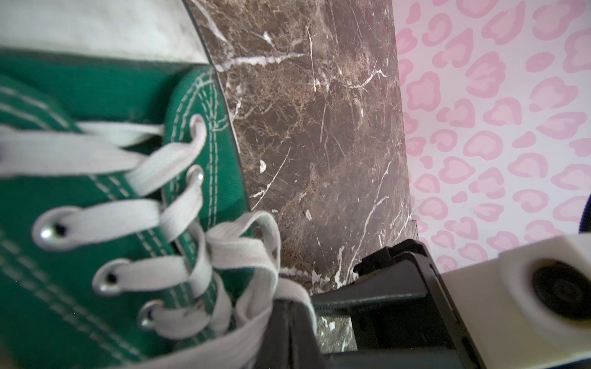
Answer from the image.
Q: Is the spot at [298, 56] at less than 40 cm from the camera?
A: yes
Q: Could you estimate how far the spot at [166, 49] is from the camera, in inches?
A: 2.5 in
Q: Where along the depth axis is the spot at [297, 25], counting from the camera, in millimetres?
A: 183 mm
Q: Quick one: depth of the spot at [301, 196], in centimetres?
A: 18.2 cm
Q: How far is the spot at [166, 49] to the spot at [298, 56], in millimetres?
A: 145 mm
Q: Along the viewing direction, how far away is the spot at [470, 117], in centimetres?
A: 50.6 cm
